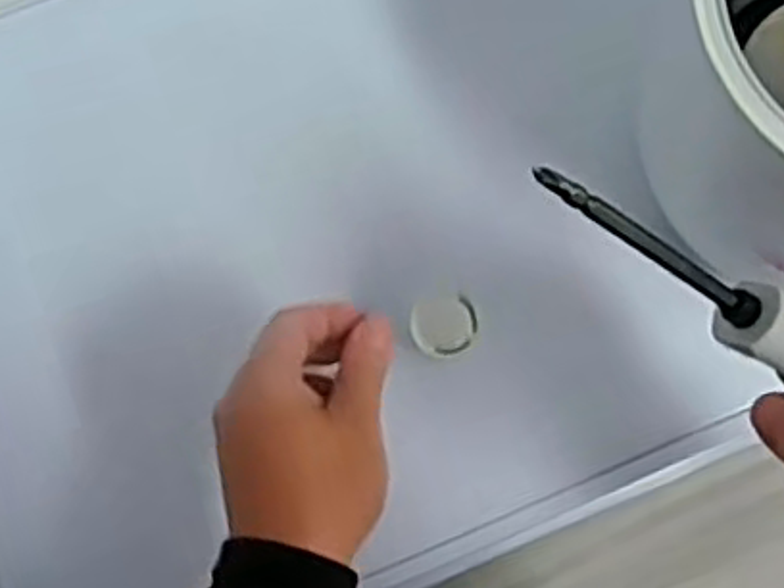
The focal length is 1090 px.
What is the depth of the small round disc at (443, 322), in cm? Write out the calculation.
Edge pixels: (408, 325), (478, 325)
Actual size ≈ 3.8 cm
Size in pixels = 478 - 408 = 70 px
Depth = focal length * actual size / size in pixels = 1090 * 3.8 / 70 = 59.2 cm
